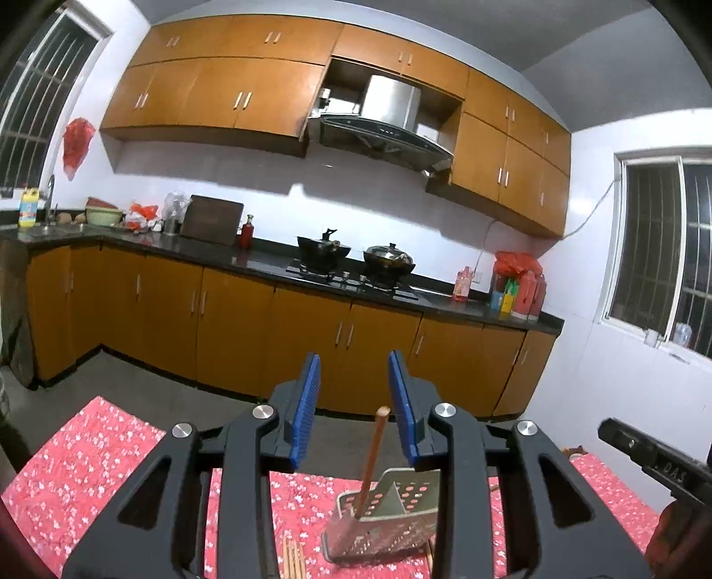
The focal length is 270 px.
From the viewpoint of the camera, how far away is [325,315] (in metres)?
1.332

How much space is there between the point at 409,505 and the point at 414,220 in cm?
183.3

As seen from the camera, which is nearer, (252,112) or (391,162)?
(252,112)

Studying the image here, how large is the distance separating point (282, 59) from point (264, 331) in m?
1.615

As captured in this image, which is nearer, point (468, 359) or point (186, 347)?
point (186, 347)

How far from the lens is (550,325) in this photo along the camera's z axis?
1681 millimetres

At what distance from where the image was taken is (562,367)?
59.02 inches

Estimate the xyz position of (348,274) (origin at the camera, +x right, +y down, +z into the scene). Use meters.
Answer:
(-0.040, -0.087, 1.581)

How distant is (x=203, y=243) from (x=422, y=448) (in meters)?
1.767

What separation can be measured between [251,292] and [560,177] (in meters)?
2.354

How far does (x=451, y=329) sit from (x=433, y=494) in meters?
1.278

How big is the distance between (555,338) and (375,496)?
1.996 metres

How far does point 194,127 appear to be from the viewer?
1.241 meters

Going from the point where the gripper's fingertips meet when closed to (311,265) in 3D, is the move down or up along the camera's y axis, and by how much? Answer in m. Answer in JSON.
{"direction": "up", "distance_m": 0.167}

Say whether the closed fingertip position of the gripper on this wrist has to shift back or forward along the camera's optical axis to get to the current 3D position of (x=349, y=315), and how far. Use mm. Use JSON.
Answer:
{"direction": "forward", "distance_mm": 1219}

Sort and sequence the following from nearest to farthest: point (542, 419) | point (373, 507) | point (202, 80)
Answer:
1. point (373, 507)
2. point (202, 80)
3. point (542, 419)

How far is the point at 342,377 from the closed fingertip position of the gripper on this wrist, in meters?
1.359

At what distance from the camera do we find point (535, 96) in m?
1.460

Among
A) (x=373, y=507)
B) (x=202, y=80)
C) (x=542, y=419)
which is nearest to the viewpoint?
(x=373, y=507)

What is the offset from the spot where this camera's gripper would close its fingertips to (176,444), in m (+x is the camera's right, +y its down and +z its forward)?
(-0.048, 0.008, -0.076)

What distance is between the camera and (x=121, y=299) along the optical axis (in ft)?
3.768

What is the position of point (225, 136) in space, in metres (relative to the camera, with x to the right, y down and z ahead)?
(-0.824, -0.970, 1.416)

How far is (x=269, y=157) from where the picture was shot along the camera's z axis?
1.671 m

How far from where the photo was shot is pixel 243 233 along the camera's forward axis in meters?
1.677

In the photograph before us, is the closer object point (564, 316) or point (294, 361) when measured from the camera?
point (294, 361)

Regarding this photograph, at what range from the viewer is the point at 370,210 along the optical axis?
6.010 feet

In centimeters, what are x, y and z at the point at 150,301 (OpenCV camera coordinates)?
(-110.6, 6.7, 118.2)
